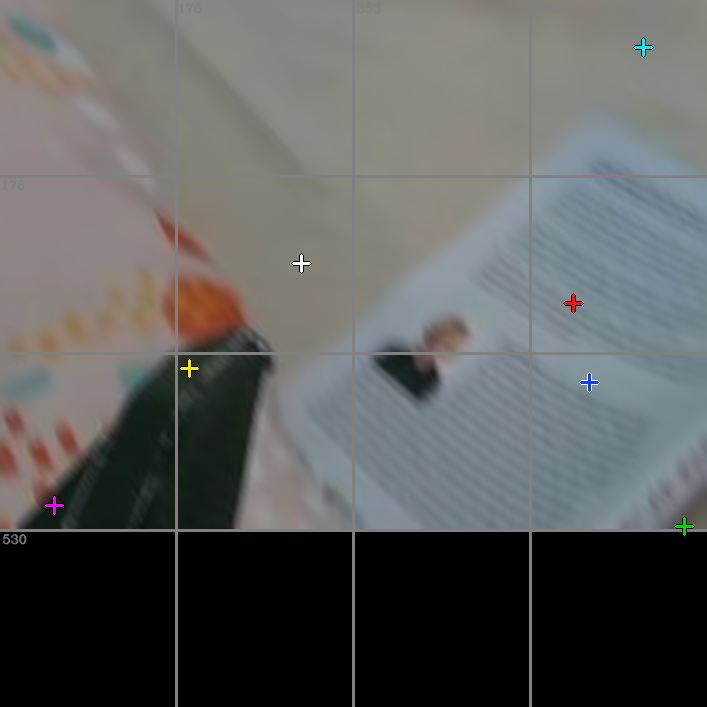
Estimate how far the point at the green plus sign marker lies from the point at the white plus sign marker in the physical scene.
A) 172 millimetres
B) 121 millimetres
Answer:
A
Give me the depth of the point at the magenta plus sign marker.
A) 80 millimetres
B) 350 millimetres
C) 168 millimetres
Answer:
A
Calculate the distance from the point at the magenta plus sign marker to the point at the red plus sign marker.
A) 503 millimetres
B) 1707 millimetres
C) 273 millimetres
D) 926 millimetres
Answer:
C
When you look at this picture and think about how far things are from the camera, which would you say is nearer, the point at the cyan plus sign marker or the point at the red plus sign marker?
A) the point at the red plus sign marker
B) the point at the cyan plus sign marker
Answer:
A
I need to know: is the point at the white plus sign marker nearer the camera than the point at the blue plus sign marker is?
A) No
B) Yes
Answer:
A
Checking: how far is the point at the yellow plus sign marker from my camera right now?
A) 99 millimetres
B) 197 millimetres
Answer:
A
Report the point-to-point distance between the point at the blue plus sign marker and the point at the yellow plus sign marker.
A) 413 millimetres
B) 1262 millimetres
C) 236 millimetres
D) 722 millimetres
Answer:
C
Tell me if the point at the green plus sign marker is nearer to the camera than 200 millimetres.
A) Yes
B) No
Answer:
B
